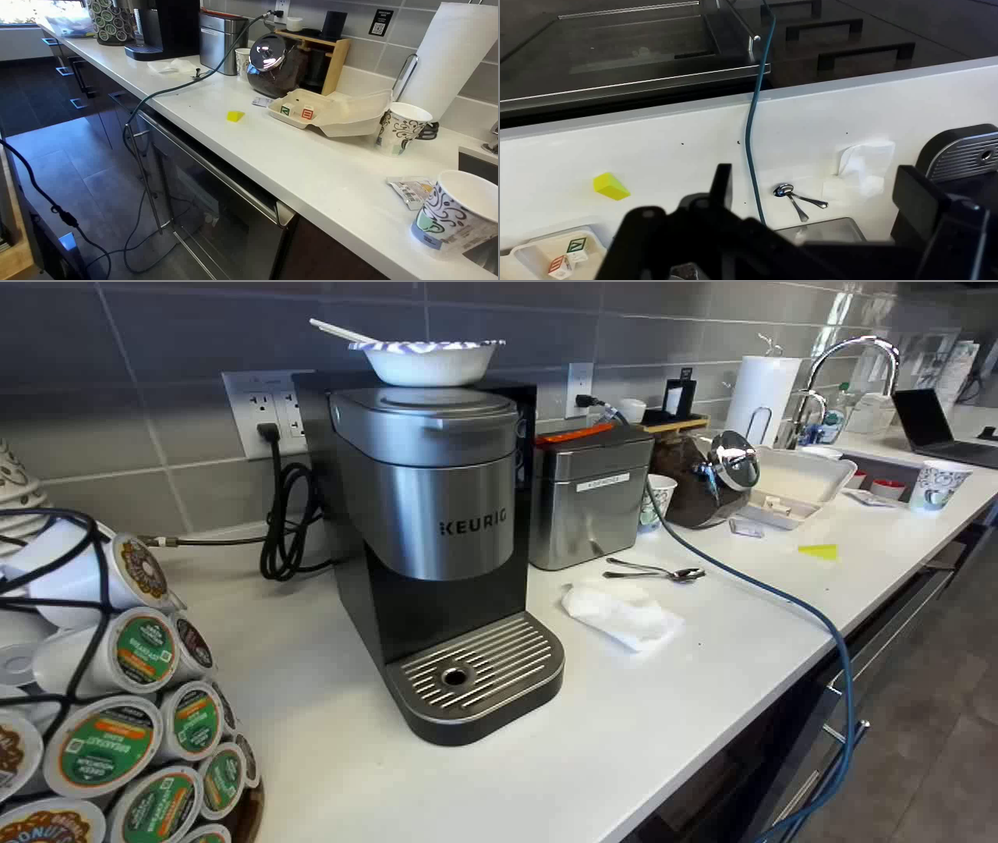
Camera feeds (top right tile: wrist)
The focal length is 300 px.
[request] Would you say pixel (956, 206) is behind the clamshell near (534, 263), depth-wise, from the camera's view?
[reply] no
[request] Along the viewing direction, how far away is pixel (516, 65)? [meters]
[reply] 0.593
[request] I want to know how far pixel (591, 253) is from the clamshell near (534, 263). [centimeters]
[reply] 10.2
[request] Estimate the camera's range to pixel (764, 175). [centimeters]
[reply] 60.3
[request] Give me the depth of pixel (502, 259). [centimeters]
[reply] 54.6
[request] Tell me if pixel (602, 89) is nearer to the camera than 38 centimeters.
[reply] no
